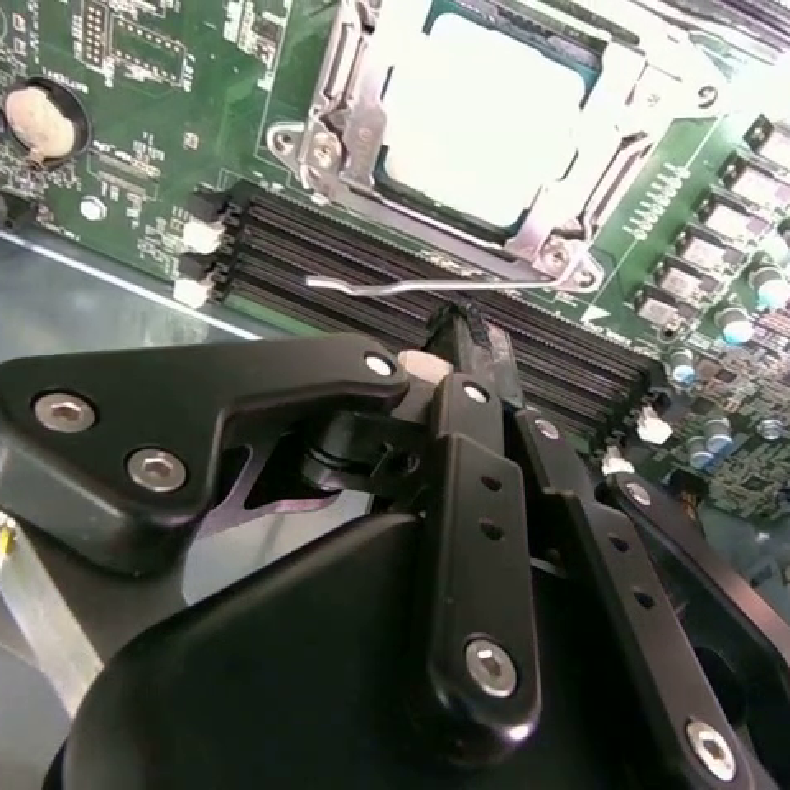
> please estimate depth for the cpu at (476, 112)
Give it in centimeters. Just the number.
16.1
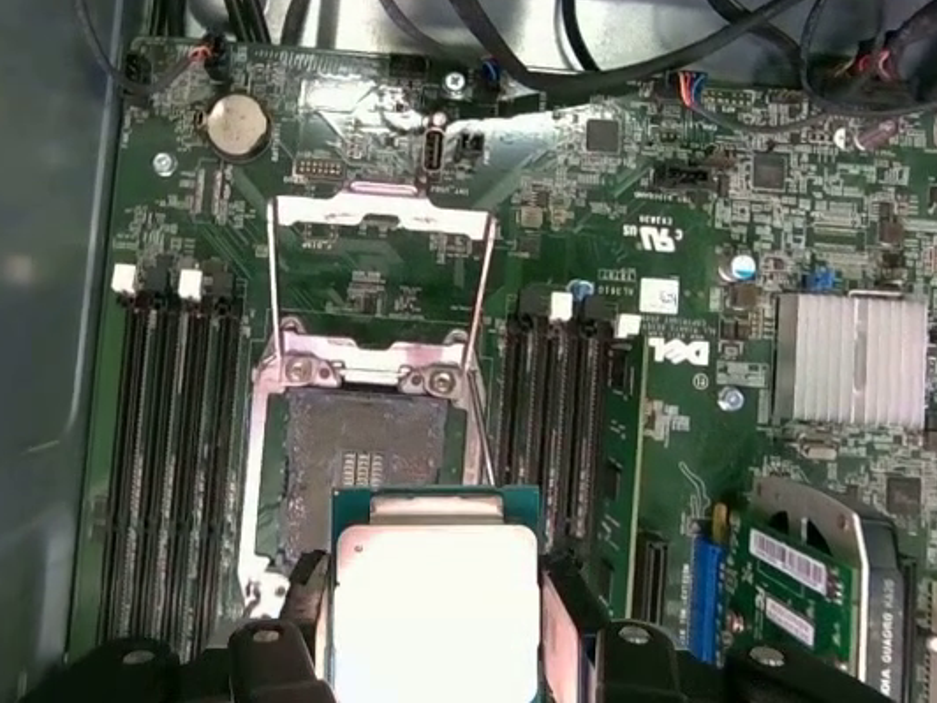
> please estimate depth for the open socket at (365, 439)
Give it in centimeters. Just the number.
22.8
